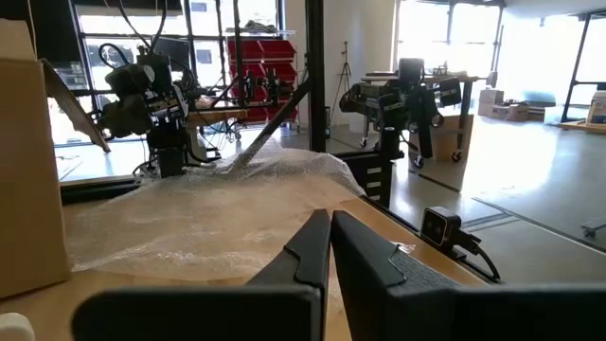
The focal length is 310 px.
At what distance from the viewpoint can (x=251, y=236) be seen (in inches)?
17.27

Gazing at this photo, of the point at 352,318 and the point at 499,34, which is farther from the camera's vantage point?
the point at 499,34

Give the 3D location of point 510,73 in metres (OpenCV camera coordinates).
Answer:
(3.370, -1.640, 4.980)

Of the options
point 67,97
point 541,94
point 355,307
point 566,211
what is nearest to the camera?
point 355,307

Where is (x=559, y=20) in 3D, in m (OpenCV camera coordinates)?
(3.661, -2.208, 4.381)

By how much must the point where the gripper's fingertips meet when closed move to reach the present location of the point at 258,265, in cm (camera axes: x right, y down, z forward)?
(-6.8, 9.4, 26.5)

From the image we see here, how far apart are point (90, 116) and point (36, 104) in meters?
0.220

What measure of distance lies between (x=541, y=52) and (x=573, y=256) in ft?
13.880

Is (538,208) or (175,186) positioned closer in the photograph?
(175,186)

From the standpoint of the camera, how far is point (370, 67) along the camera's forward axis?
4792 millimetres

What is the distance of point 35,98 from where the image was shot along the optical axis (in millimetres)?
325

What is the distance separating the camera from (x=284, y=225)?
18.41 inches

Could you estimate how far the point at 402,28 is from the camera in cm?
474.7

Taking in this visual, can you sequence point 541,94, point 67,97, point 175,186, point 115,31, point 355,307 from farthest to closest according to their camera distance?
point 541,94
point 115,31
point 175,186
point 67,97
point 355,307

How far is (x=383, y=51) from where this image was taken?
15.764 feet

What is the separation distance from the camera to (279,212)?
0.509 m

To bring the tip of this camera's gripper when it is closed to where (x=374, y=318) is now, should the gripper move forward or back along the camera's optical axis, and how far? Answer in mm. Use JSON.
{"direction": "back", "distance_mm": 47}

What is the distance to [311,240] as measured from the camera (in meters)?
0.080

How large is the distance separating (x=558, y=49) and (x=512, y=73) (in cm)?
63.3

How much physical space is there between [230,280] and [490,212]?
2.327 m

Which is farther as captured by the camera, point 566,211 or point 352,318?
point 566,211

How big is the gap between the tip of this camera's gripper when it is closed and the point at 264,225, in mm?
371

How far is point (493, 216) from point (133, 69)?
2336 millimetres

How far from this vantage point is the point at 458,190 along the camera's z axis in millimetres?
2563

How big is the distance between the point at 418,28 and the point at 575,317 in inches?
219.14

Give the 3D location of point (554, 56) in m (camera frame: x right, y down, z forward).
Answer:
(3.674, -1.727, 4.475)

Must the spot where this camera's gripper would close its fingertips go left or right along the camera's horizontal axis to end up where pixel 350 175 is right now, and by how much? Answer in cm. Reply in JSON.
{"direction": "right", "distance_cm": 8.4}
